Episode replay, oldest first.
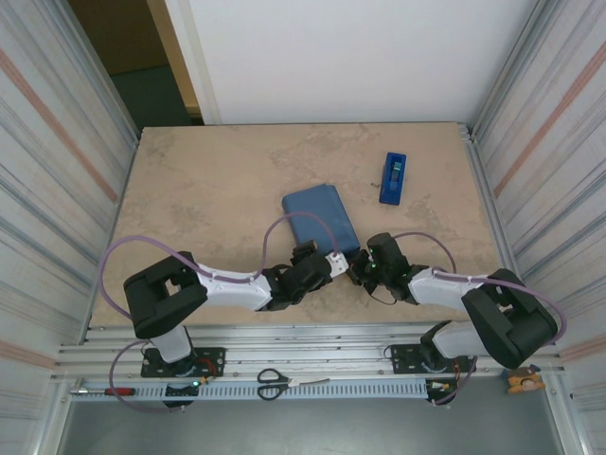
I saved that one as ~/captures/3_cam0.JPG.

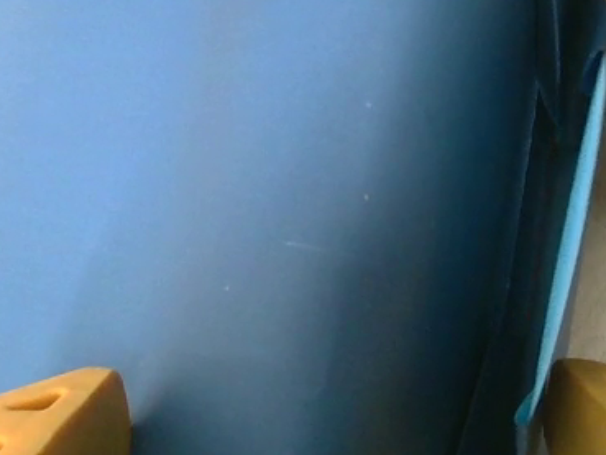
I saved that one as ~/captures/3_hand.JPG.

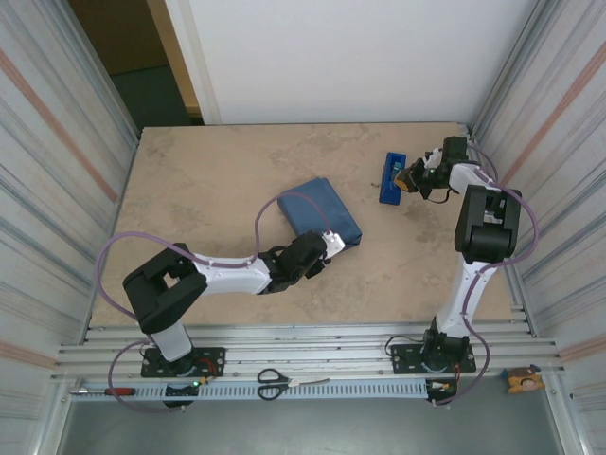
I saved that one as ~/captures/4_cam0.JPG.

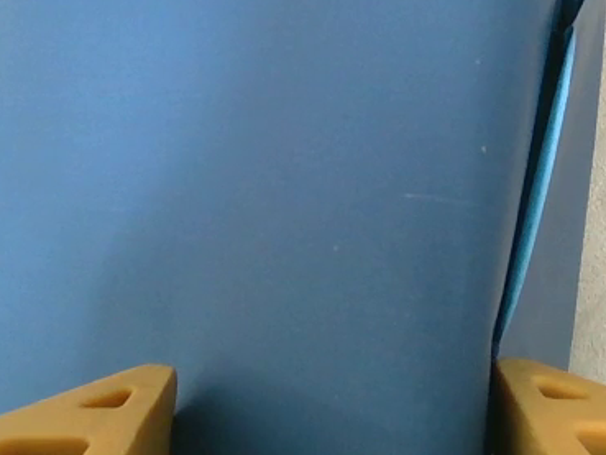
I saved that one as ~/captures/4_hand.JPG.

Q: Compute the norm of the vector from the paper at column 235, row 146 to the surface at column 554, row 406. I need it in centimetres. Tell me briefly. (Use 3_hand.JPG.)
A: ~6.0 cm
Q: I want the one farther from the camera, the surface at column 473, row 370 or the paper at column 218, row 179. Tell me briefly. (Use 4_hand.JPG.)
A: The paper at column 218, row 179, it's more distant.
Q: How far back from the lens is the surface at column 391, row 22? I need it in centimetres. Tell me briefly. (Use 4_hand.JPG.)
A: It's 8.8 cm away.
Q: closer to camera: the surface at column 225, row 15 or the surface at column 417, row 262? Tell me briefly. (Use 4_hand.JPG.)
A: The surface at column 417, row 262, I think.
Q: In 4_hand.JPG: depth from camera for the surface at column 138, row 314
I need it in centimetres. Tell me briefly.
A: Depth: 10.1 cm.
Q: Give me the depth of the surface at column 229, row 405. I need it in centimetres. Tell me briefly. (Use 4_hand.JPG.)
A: The surface at column 229, row 405 sits about 8.8 cm away.
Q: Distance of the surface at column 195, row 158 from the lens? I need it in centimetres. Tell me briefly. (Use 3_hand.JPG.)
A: 10.1 cm, roughly.
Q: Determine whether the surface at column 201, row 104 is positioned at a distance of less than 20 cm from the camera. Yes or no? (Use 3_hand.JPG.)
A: yes
